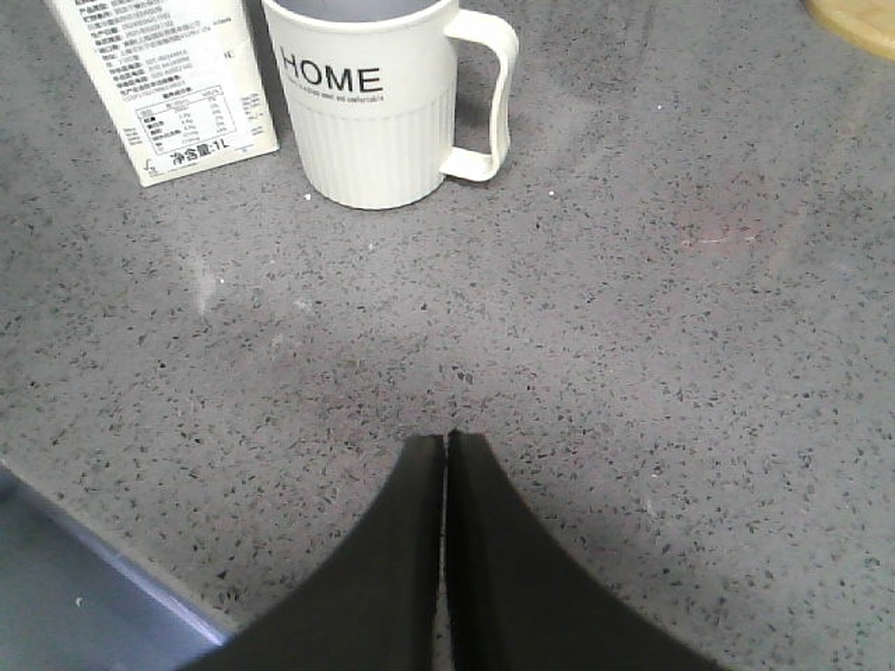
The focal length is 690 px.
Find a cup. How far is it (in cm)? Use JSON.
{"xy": [374, 101], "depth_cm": 28.3}
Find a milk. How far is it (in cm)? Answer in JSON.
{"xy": [161, 84], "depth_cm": 30.4}
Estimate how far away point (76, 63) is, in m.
0.389
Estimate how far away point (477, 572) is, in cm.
7.4
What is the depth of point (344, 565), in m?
0.075
